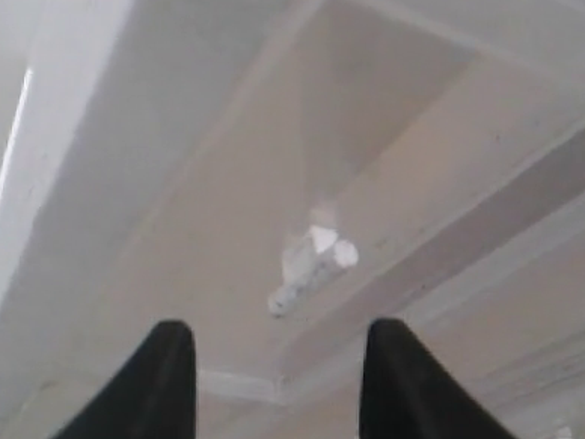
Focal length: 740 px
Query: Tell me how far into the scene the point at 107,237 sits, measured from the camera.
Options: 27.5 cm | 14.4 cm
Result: 14.4 cm
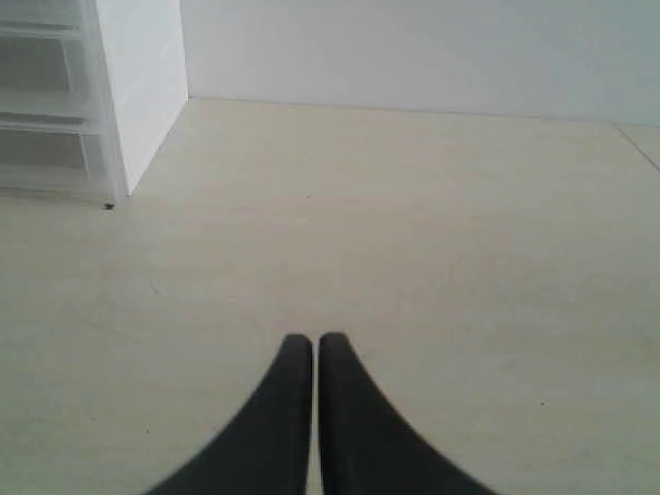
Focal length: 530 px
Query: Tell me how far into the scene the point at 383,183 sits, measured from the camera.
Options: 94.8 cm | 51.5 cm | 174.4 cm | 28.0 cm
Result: 51.5 cm
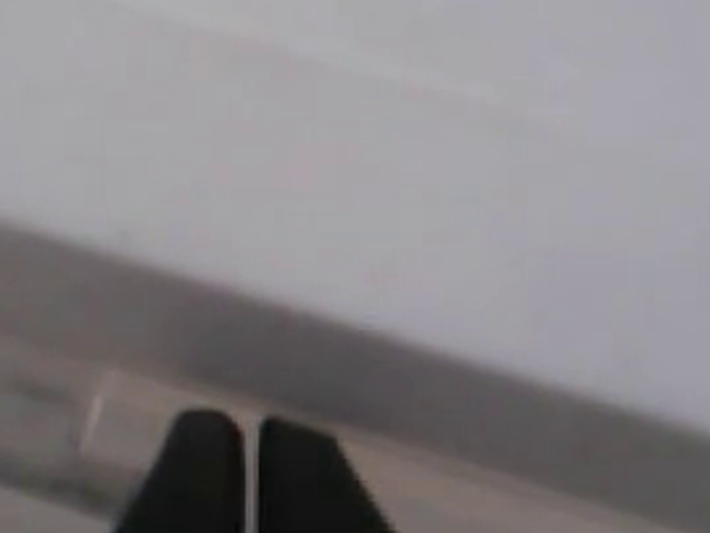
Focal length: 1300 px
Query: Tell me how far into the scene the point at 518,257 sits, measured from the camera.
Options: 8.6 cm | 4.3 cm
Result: 8.6 cm
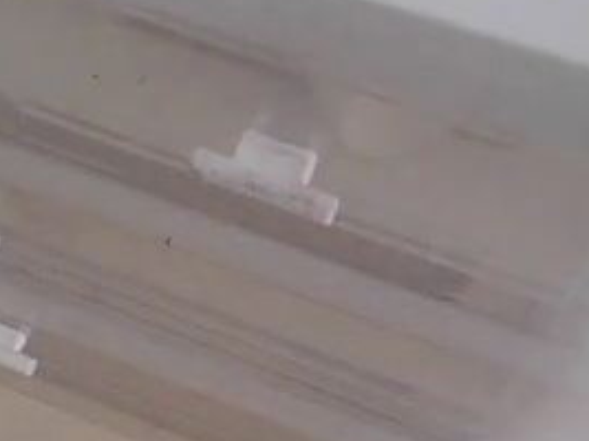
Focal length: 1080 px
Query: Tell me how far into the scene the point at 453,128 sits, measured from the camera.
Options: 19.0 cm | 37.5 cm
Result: 19.0 cm
